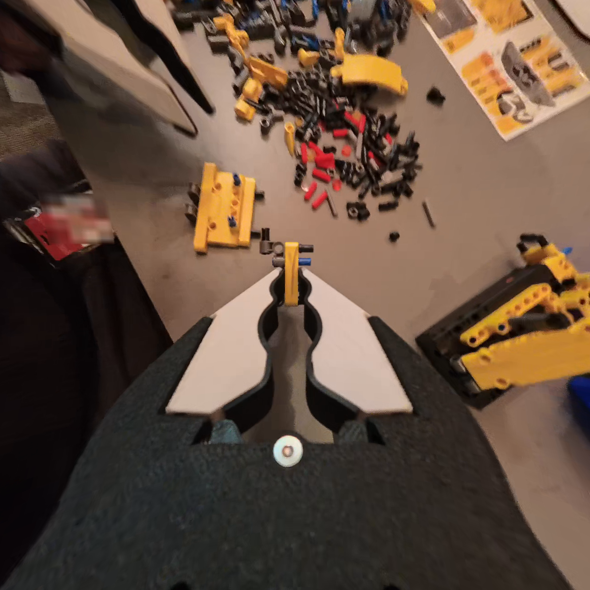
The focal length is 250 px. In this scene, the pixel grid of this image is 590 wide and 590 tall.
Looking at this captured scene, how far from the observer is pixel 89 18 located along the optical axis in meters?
0.121

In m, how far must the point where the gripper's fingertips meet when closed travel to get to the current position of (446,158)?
0.187

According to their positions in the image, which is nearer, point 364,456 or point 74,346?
point 364,456

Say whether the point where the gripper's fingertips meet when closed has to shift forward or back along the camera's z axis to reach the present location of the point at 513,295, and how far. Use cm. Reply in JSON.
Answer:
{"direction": "forward", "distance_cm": 2.6}

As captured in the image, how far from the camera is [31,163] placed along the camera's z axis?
0.860 ft

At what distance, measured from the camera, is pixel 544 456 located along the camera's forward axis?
0.194 m

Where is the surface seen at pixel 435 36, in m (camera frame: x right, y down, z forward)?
(0.136, -0.250, 0.239)

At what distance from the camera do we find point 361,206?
20.3 cm

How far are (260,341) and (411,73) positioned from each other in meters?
0.291

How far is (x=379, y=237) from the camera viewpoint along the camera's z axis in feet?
0.677

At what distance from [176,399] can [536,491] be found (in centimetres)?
27.7

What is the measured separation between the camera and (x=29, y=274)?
0.757 feet

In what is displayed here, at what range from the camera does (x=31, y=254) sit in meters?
0.243

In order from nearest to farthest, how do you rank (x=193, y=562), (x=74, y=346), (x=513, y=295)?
(x=193, y=562) < (x=513, y=295) < (x=74, y=346)

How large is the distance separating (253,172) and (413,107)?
16.0 centimetres

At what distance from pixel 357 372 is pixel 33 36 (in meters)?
0.206

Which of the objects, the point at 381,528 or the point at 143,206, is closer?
the point at 381,528

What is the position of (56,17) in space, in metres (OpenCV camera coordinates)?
(-0.109, -0.126, 0.113)

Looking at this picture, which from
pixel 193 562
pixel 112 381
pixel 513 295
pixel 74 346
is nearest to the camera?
pixel 193 562

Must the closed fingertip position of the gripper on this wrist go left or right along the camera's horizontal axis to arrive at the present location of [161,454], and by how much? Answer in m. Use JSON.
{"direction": "left", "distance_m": 0.030}

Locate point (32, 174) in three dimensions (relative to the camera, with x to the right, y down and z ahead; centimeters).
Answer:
(-27.4, -12.5, 25.8)

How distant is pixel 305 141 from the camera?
0.689 ft

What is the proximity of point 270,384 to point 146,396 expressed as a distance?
0.111 ft

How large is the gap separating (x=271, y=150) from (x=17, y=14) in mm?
142

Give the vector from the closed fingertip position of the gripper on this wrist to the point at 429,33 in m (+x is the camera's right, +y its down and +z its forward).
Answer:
(0.130, -0.238, 0.086)

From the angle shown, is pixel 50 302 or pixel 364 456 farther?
pixel 50 302

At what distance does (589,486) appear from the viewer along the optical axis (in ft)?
0.634
